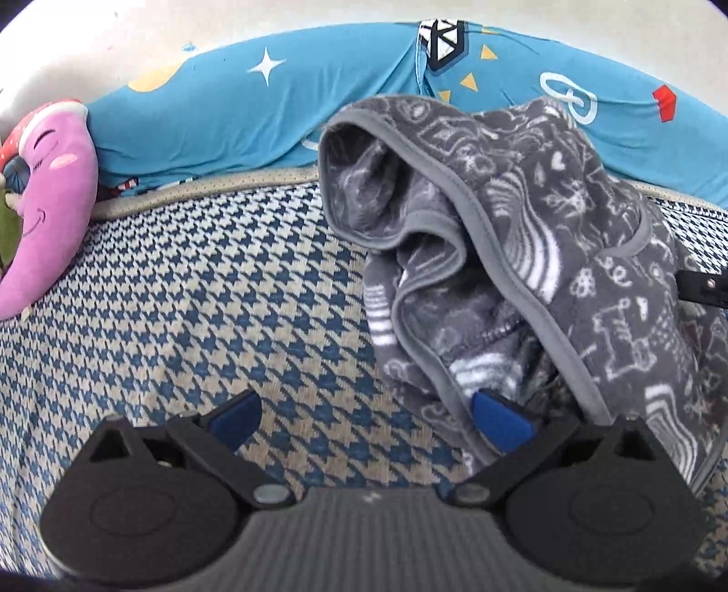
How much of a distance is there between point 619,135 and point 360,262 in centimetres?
38.6

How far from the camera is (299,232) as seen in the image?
0.304 meters

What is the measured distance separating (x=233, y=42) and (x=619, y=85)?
20.92 inches

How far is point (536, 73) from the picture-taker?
28.7 centimetres

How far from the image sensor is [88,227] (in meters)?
0.360

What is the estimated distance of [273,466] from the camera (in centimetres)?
18.2

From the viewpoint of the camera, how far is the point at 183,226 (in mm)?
330

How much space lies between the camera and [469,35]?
27.9 centimetres

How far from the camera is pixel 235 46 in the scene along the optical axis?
0.304 meters

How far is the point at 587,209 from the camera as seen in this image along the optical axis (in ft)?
0.463

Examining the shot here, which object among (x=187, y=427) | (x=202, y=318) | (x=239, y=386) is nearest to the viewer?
(x=187, y=427)

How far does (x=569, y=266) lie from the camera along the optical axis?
12.7 cm

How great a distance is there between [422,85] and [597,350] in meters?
0.331

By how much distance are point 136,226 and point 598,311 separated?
46.8 centimetres

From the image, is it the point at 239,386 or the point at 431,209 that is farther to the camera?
the point at 239,386

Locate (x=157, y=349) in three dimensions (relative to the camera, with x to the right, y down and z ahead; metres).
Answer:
(-0.175, 0.030, 0.237)

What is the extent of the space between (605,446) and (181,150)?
50.4cm

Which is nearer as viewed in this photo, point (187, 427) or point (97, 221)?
point (187, 427)

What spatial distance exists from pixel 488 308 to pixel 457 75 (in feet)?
1.042

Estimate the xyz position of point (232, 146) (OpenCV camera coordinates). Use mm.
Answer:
(-176, -211, 366)

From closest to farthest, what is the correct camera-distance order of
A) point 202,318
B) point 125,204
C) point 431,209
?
1. point 431,209
2. point 202,318
3. point 125,204

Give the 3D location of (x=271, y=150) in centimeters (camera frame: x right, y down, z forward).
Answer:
(-12.2, -19.7, 36.6)

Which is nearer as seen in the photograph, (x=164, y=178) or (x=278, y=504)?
(x=278, y=504)
